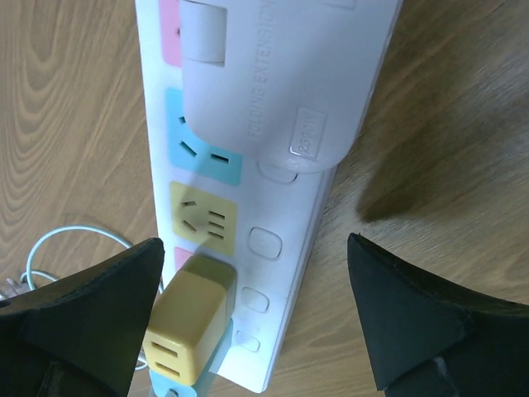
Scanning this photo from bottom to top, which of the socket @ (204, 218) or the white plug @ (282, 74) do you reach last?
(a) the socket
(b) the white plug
(b) the white plug
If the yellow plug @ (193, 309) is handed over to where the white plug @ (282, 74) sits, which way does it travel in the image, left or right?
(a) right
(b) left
(a) right
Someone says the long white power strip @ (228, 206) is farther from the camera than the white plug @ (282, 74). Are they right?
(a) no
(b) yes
(b) yes
